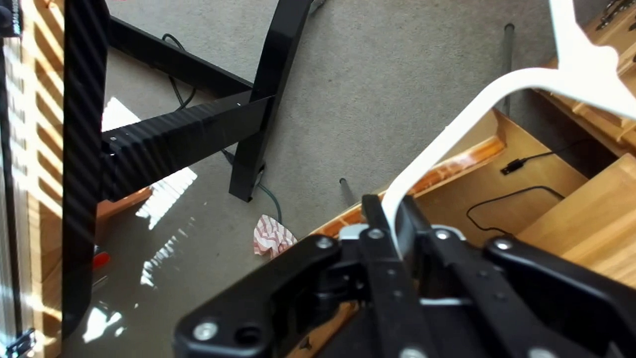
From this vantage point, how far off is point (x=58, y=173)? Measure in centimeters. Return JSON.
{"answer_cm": 43.2}
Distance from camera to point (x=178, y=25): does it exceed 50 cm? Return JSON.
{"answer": true}
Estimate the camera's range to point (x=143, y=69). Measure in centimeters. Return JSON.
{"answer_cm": 122.3}
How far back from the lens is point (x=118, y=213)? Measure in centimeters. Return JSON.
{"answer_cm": 152.8}
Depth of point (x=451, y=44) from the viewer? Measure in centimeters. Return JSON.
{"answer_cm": 88.9}
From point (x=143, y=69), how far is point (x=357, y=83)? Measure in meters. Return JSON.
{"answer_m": 0.738}
